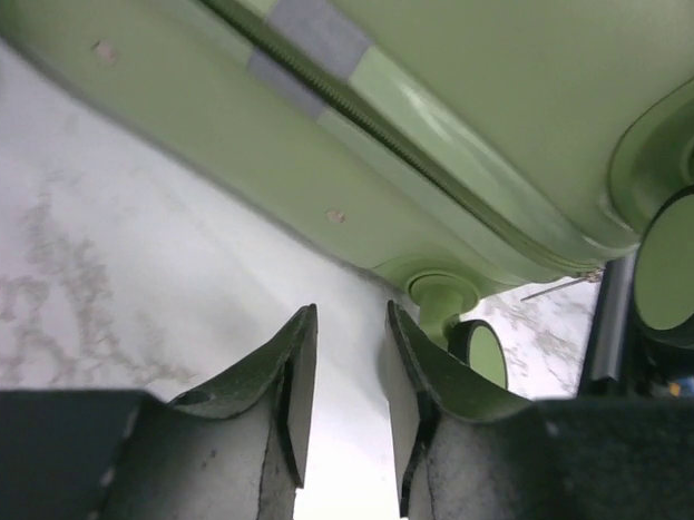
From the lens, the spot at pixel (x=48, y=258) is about 189 mm away.
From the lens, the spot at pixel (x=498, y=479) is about 42 mm away.
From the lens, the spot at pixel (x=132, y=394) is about 35 mm away.
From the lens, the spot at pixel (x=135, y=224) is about 216 mm away.
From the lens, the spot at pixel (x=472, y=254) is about 219 mm away.
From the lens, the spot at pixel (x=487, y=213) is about 186 mm away.
